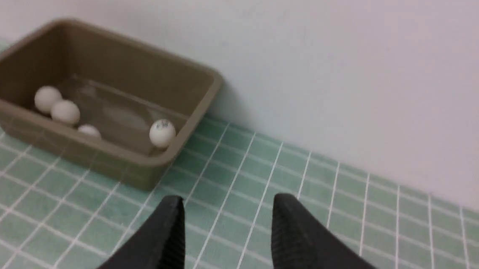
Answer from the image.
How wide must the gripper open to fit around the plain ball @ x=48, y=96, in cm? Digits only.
4.2
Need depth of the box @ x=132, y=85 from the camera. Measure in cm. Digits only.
65.7
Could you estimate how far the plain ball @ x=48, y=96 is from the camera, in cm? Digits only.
59.8
